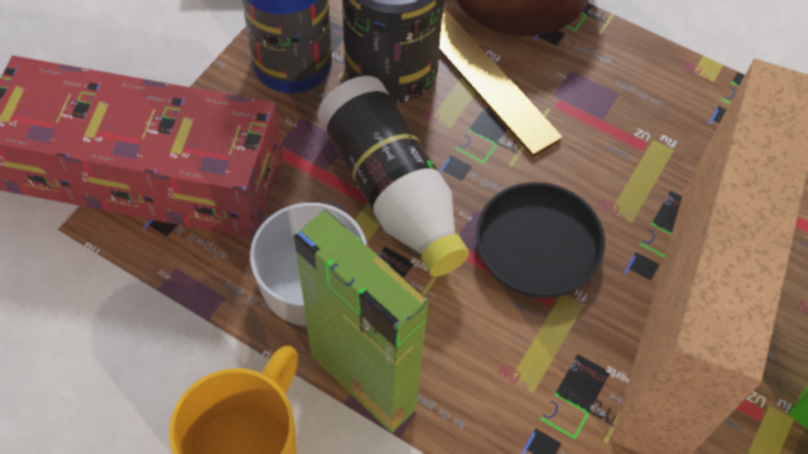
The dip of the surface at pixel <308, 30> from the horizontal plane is 90°.
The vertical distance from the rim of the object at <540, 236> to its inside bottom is 10 millimetres.
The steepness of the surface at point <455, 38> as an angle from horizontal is 0°.
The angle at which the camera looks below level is 60°.
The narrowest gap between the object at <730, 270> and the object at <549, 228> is 41 millimetres.
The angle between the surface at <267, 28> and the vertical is 0°.
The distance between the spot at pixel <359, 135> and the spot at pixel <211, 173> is 107 millimetres.
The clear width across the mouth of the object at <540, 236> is 86 millimetres.
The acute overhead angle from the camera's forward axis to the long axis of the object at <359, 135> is 31°.
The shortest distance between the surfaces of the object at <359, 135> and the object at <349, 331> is 69 millimetres.
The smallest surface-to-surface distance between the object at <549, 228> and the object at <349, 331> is 104 millimetres.
